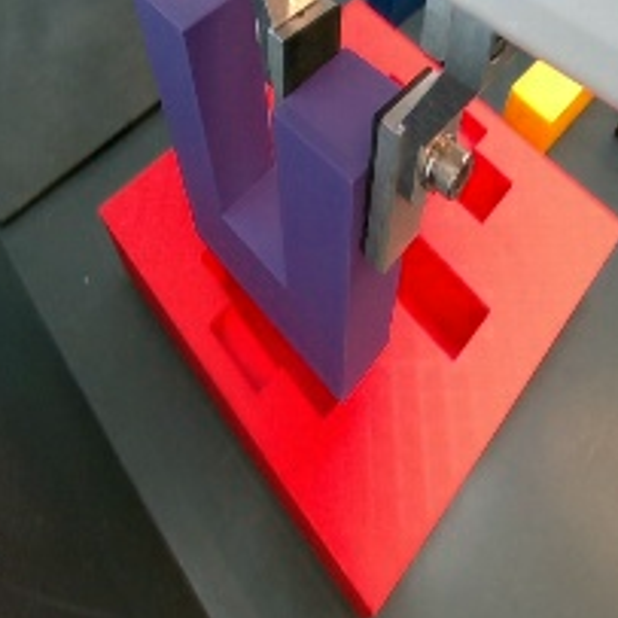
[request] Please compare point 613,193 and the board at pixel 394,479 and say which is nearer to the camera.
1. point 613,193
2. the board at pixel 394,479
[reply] 2
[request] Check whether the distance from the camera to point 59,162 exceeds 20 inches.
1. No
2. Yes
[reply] 1
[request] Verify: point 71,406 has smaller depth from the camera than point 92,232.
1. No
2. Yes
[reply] 2
